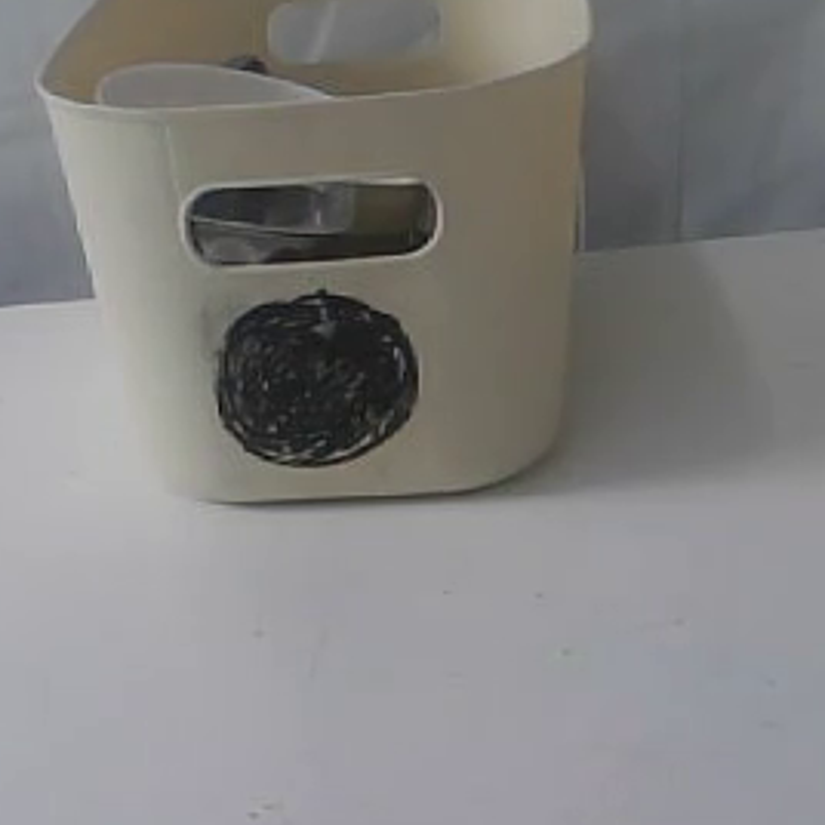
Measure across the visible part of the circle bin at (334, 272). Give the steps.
Physical span: about 15.7 cm
Edges: (80, 231), (578, 201)
Apparent span = sqrt((578 - 80)^2 + (231 - 201)^2) = 499 px
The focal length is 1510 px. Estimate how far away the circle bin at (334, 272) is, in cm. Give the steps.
Depth = focal length * physical span / apparent span = 1510 * 15.7 / 499 = 47.5 cm
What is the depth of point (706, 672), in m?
0.430
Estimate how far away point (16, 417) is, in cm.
61.8
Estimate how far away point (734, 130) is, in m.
0.748
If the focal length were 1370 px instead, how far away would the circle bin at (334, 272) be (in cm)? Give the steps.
Depth = focal length * physical span / apparent span = 1370 * 15.7 / 499 = 43.1 cm
